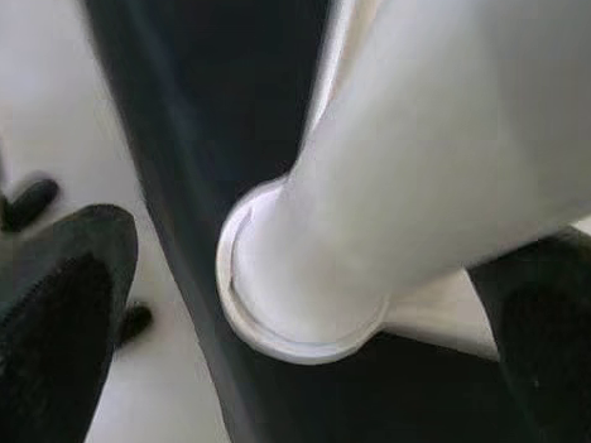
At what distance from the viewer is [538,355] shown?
0.081 metres

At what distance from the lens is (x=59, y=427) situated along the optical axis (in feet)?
0.232

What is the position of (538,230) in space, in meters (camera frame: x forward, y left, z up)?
(0.080, -0.036, -0.001)

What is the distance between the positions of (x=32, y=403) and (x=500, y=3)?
0.079 m

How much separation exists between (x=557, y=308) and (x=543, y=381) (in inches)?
0.47

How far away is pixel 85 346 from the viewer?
0.076 m

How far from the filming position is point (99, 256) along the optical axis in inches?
3.12

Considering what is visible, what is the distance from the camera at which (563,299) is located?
76 mm

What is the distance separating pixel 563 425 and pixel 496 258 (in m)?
0.025

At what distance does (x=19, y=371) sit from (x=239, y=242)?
53 mm

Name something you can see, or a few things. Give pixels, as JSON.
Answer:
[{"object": "white leg", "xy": [446, 138]}]

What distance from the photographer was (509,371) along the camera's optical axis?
0.088 meters

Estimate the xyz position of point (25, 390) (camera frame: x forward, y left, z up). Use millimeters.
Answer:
(63, 34, -21)

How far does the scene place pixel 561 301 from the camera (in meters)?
0.076

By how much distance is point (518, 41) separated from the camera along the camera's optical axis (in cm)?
6.8
